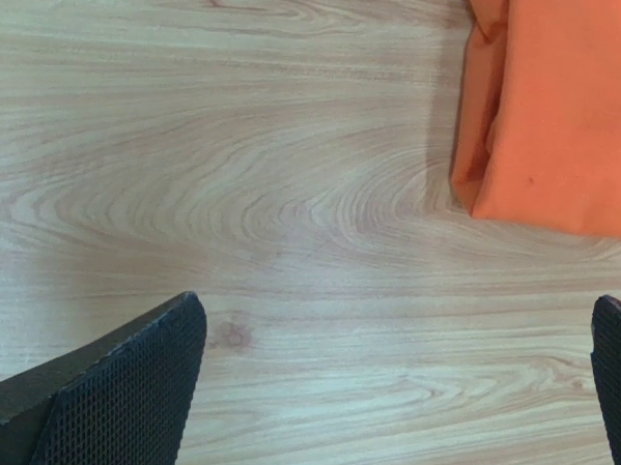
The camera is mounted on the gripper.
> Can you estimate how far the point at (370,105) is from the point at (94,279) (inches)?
Close to 5.4 inches.
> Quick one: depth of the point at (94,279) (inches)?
10.8 inches.
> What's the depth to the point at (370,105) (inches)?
The point at (370,105) sits about 12.1 inches away.
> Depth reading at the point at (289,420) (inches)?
Roughly 11.7 inches.
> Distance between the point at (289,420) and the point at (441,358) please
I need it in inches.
Looks like 3.1 inches.
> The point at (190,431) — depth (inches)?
11.2 inches, roughly.
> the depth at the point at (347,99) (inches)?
Around 12.0 inches.
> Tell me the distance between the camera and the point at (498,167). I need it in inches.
About 12.1 inches.
